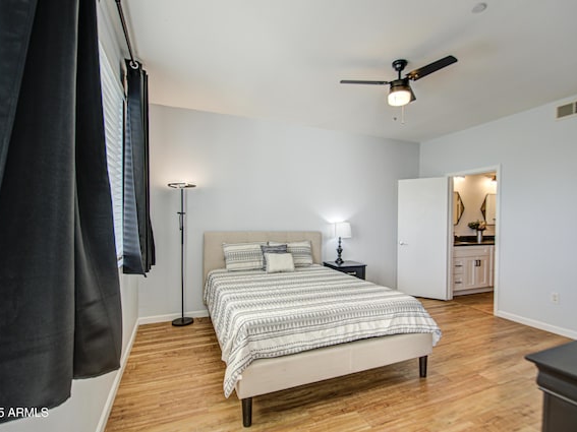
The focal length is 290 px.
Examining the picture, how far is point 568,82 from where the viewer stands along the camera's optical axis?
2.92 meters

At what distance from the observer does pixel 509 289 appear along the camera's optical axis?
12.6 ft

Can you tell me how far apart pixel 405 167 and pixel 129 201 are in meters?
4.62

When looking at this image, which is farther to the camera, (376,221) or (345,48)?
(376,221)

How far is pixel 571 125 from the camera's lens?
326 cm

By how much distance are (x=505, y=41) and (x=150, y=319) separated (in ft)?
15.2

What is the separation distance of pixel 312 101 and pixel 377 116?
1.04m

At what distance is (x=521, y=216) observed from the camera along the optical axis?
3725 mm

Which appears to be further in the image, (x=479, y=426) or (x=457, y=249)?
(x=457, y=249)

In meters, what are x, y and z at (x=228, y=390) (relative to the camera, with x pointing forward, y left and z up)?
(1.86, 0.37, -1.09)

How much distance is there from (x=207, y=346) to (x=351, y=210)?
9.84 feet

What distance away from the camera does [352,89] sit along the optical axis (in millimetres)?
3187

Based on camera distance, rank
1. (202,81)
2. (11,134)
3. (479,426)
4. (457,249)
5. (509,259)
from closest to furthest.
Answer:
(11,134) → (479,426) → (202,81) → (509,259) → (457,249)

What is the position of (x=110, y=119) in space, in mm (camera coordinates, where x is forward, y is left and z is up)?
(2159, 1262, 688)

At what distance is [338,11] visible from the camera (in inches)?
78.7

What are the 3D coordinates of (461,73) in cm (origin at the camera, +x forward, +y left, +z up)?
(278, -168, 138)

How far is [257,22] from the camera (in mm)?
2154

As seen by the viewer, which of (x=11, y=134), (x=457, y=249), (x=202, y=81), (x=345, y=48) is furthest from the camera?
(x=457, y=249)

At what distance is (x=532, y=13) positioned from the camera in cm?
194

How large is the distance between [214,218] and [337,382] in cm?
257

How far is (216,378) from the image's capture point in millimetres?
2479

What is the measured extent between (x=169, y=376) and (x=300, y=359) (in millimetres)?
1252

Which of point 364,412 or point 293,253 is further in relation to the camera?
point 293,253
